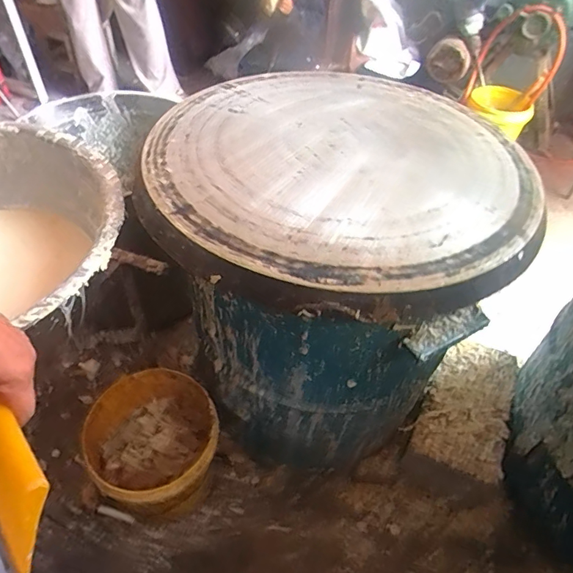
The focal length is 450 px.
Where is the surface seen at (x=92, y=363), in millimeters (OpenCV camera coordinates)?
(-543, 215, 1256)

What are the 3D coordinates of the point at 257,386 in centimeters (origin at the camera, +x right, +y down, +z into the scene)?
(-5.3, 18.4, 82.7)

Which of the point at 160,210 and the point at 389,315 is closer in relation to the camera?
the point at 389,315

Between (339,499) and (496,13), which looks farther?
(496,13)

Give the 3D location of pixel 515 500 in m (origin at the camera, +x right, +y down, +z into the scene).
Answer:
(0.527, 0.494, 1.035)

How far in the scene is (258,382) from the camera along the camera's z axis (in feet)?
2.677

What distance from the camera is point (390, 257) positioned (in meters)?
0.561

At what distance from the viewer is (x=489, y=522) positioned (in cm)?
102.9

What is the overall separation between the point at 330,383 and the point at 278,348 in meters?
0.116

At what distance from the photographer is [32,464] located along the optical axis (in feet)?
1.050

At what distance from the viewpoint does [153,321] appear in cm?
133.3

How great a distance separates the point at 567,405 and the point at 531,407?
73mm

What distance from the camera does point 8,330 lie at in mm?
357

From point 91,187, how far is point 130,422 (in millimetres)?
514

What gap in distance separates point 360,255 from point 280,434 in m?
0.519

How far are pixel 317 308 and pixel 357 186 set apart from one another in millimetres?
225

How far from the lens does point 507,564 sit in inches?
38.55

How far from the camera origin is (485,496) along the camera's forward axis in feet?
3.462

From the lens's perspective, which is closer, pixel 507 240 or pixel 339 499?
pixel 507 240

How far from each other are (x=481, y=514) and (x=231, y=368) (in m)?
0.699

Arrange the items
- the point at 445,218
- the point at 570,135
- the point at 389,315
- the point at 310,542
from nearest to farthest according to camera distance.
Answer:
1. the point at 389,315
2. the point at 445,218
3. the point at 310,542
4. the point at 570,135

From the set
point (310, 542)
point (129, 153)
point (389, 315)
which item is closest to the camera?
point (389, 315)

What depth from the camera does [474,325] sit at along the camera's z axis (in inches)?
27.01
